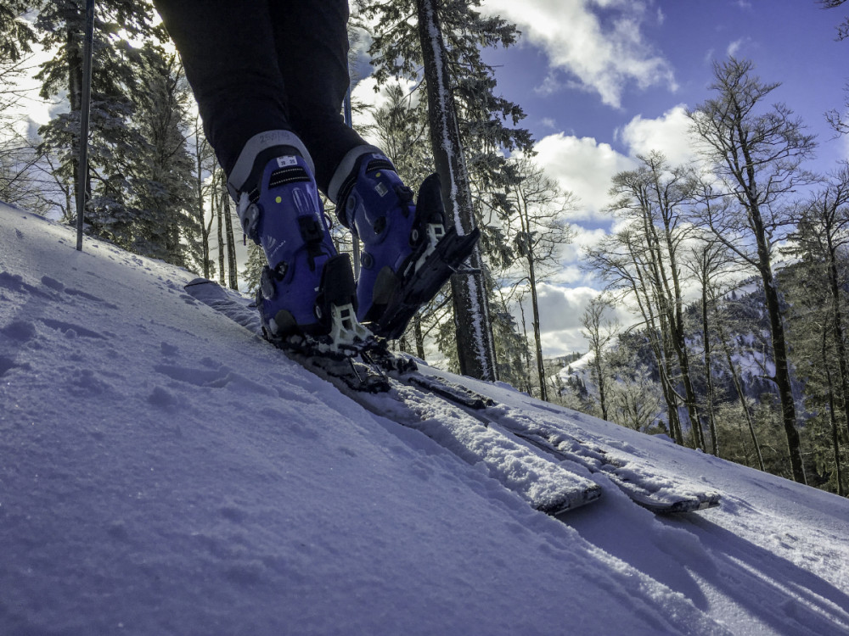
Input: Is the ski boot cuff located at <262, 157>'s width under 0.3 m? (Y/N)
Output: Y.
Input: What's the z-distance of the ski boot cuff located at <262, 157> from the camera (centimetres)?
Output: 95.7 cm.
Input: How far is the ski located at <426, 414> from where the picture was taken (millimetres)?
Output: 833 mm.
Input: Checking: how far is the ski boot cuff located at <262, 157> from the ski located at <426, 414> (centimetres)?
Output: 54.8 cm.
